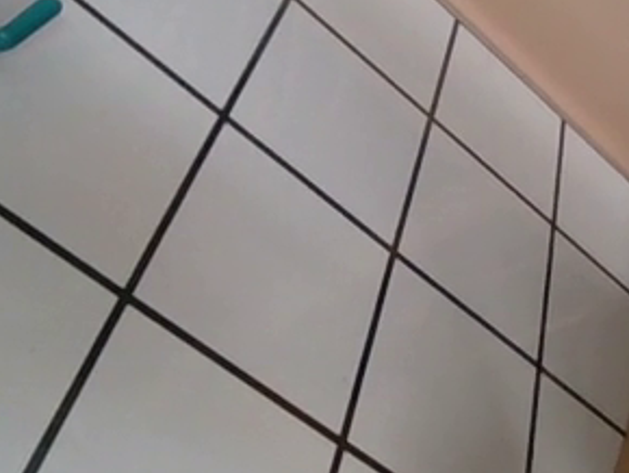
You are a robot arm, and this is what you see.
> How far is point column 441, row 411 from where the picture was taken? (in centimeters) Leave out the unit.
36.8
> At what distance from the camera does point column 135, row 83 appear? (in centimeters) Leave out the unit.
33.8
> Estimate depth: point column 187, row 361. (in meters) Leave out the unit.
0.300
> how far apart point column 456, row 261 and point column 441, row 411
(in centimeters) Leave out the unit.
8.2
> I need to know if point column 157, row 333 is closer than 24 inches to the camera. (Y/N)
Y
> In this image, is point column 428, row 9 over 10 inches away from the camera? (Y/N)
Y
